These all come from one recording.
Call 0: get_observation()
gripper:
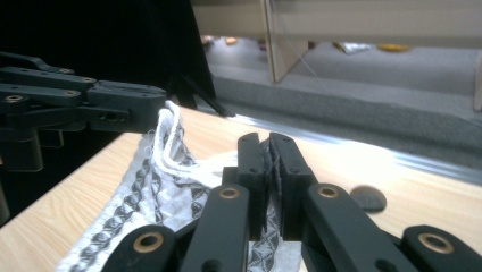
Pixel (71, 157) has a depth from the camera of 0.96 m.
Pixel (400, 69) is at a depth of 1.62 m.
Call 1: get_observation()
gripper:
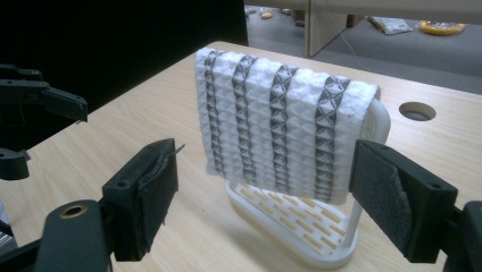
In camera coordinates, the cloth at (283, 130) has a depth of 0.17 m.
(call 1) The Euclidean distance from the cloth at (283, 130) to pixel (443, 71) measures 1.73 m.
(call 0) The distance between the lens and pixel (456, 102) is 1.30 m.
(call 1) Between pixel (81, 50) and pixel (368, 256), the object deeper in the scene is pixel (81, 50).
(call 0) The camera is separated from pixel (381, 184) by 0.37 m.
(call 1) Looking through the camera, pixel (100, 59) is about 0.99 m away.
